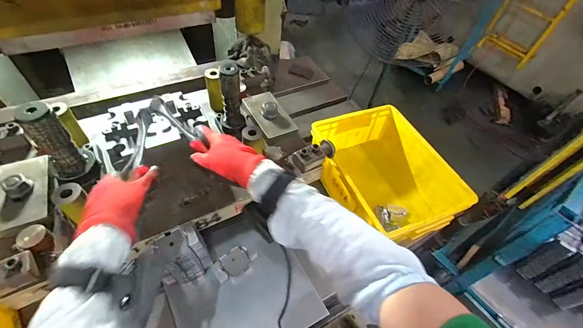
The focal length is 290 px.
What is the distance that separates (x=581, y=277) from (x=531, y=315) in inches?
7.47

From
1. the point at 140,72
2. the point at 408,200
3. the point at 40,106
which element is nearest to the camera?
the point at 40,106

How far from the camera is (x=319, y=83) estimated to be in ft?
3.39

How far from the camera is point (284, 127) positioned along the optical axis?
67.5cm

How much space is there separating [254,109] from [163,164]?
10.28 inches

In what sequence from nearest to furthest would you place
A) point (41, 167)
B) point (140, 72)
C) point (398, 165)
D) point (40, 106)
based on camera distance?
point (40, 106)
point (41, 167)
point (398, 165)
point (140, 72)

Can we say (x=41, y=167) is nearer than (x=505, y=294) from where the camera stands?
Yes

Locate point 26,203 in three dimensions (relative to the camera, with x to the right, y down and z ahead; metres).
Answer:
(-0.466, 0.069, 0.501)

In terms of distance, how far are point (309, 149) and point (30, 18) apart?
0.46 metres

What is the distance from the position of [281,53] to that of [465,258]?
5.672 feet

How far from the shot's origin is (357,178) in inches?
32.83

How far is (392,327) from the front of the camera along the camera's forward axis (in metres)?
0.28

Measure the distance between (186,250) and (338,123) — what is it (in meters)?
0.47

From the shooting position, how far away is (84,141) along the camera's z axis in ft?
1.96

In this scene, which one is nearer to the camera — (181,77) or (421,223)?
(421,223)

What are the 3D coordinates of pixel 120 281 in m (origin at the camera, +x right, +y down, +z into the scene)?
(-0.170, 0.117, 0.284)

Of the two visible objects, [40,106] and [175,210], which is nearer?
[40,106]

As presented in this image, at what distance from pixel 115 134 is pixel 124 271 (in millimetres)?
313

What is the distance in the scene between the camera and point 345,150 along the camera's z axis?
0.87m

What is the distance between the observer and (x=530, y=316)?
3.017ft

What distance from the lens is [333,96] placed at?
107.4cm

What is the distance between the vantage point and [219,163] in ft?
1.33

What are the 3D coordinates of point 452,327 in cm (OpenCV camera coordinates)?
(14.2, 14.4, 25.2)
